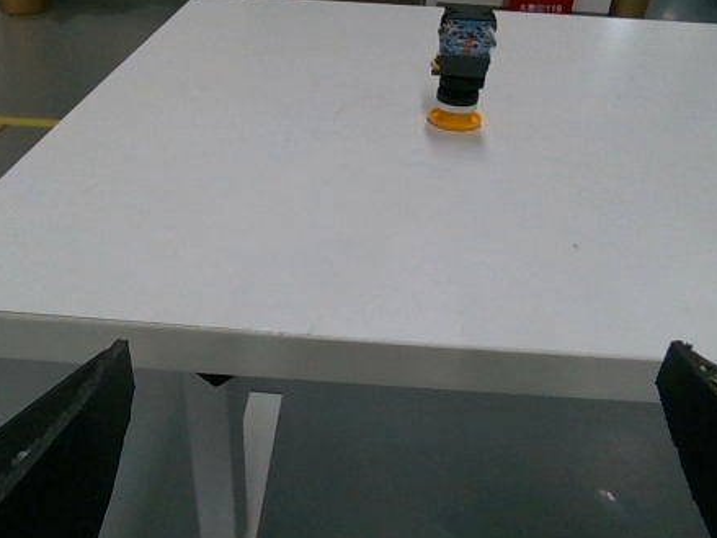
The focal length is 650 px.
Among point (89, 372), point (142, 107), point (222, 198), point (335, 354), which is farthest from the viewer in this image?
point (142, 107)

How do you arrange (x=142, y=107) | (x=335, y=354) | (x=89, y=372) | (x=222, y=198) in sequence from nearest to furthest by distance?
(x=89, y=372)
(x=335, y=354)
(x=222, y=198)
(x=142, y=107)

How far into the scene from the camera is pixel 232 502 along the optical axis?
642 millimetres

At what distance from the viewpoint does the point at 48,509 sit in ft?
0.251

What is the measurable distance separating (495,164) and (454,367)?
0.182m

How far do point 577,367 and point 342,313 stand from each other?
0.320ft

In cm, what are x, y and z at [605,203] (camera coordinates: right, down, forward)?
(14.1, -3.8, 37.6)

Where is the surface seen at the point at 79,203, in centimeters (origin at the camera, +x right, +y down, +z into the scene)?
(-14.9, -3.5, 34.0)

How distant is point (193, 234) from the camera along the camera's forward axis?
1.053ft

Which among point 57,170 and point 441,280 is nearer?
point 441,280

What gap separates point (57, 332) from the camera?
0.266 metres

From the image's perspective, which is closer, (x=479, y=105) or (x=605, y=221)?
(x=605, y=221)

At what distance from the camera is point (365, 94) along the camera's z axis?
502 mm

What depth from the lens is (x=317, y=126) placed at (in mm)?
446

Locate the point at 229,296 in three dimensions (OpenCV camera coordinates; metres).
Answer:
(-0.056, 0.012, 0.282)

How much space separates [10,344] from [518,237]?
243mm

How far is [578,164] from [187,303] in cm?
26.8

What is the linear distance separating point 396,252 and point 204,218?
0.101 m

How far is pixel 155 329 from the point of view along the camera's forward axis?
0.261 m

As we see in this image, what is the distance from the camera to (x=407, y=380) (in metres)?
0.271

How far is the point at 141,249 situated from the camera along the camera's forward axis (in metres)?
0.308

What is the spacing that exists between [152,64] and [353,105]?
0.197 meters

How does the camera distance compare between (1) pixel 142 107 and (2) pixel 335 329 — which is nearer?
(2) pixel 335 329
